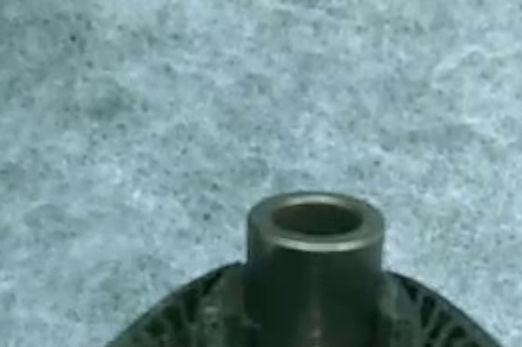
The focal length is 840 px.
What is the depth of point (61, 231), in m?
0.15
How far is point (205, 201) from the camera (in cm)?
15.4
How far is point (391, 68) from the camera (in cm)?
15.7
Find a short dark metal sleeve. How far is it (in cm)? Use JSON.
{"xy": [312, 271], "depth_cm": 10.8}
